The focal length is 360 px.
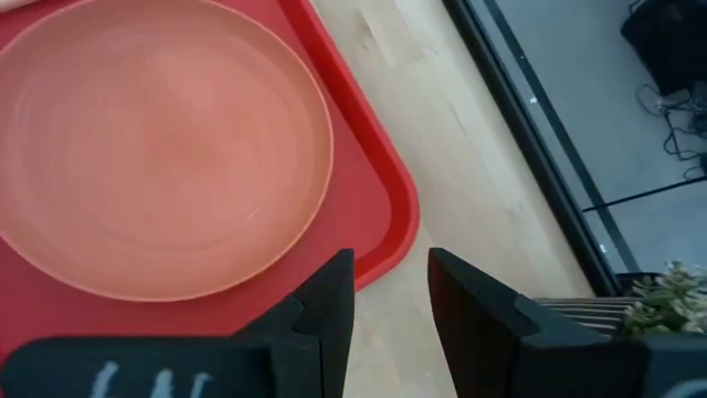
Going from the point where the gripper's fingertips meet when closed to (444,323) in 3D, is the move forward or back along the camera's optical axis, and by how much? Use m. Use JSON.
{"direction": "back", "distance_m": 0.019}

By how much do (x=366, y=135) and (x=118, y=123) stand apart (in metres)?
0.206

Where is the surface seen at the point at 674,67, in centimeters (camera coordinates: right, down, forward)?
(168.7, -70.0, 186.3)

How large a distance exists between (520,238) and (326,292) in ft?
1.171

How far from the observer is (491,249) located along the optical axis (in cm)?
36.5

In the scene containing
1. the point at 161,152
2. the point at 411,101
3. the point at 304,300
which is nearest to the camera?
the point at 304,300

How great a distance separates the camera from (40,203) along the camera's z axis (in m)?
0.239

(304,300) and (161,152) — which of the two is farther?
(161,152)

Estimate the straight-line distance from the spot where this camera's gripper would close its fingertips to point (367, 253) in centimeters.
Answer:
21.6

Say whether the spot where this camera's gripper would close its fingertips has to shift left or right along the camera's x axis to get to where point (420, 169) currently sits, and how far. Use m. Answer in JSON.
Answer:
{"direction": "right", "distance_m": 0.055}

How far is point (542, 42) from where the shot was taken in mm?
1770

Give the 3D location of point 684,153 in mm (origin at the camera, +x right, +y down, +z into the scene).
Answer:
(1769, -255, 1894)

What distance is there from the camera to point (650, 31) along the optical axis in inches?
74.09

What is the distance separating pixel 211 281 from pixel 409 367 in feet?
0.604

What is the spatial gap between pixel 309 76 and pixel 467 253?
226mm

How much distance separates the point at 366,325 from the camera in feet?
1.018

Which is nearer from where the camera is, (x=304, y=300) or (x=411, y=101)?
(x=304, y=300)

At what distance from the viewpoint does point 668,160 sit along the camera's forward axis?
72.65 inches

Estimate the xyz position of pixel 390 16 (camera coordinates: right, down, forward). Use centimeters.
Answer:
(3.9, -20.5, 39.3)

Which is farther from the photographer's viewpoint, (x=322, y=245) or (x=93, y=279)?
(x=322, y=245)

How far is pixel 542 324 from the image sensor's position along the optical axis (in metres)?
0.061

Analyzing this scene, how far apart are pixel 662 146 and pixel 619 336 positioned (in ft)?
7.216

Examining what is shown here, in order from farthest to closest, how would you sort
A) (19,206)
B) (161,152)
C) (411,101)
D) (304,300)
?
(411,101), (161,152), (19,206), (304,300)

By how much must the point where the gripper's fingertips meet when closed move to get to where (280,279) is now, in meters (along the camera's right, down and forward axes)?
(-0.073, 0.047, 0.187)

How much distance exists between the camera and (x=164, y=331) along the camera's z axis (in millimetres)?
263

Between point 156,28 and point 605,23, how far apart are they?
7.972ft

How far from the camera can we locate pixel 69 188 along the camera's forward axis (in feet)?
0.825
